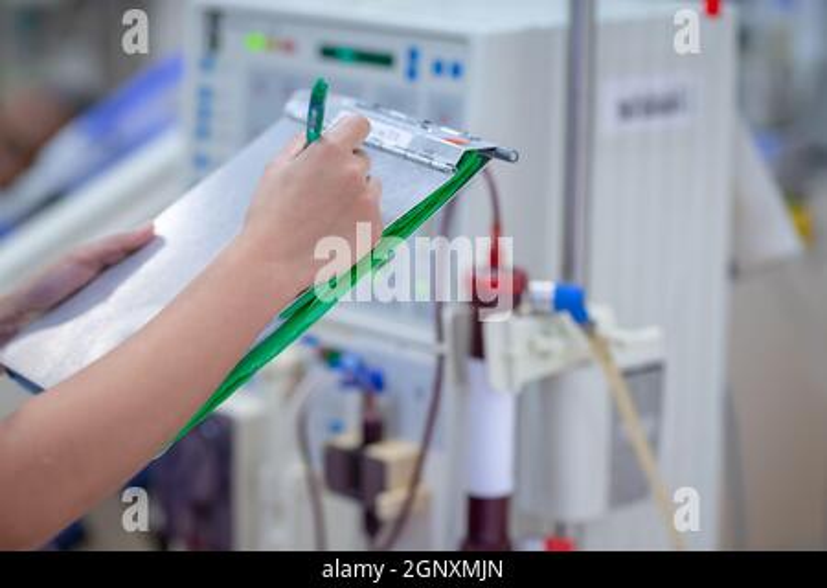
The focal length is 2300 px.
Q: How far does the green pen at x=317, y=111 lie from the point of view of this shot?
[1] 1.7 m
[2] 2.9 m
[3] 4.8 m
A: [1] 1.7 m
